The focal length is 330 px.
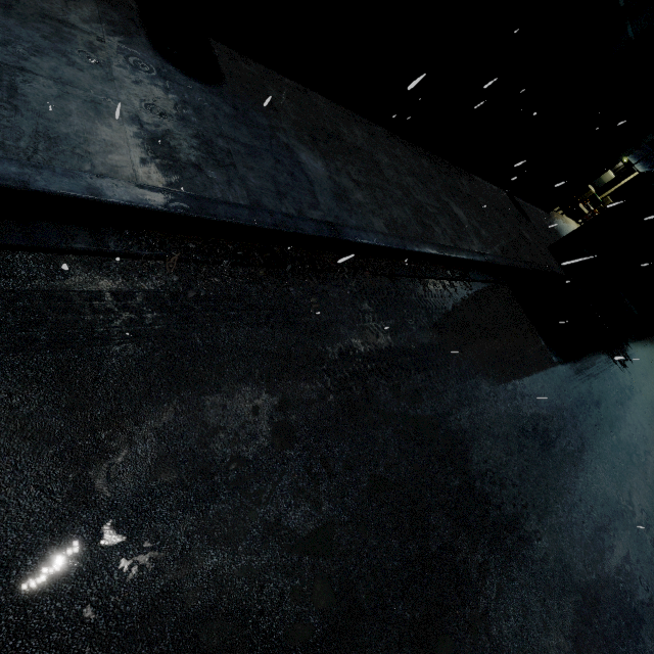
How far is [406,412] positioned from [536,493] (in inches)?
103

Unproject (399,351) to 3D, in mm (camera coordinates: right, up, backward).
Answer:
(1040, -347, -4719)

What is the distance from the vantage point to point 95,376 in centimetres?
247

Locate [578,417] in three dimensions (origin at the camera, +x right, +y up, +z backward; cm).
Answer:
(548, -197, -711)

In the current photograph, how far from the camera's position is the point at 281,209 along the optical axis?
4.38 metres

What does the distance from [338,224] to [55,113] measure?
3360 millimetres

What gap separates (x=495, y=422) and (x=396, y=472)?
8.09ft

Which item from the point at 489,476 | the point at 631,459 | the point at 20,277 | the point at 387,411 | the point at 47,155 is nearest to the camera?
the point at 20,277

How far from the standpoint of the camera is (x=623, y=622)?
449cm

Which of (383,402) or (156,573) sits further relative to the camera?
(383,402)

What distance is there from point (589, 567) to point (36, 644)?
6.30m

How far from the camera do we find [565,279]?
10797 mm

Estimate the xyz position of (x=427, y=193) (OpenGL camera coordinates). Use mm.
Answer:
(2489, 3298, -8086)

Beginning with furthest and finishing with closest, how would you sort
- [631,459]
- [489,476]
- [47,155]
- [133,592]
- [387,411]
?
[631,459] > [489,476] > [387,411] > [47,155] > [133,592]

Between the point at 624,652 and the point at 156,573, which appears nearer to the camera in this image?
the point at 156,573

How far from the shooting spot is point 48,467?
2080 millimetres

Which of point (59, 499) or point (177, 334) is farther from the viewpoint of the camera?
point (177, 334)

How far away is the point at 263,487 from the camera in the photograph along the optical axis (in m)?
2.74

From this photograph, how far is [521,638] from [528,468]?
2237 mm

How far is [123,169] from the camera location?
3.25m

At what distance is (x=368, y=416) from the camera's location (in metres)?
3.78

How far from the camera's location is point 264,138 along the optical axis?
199 inches

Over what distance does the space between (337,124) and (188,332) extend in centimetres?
615
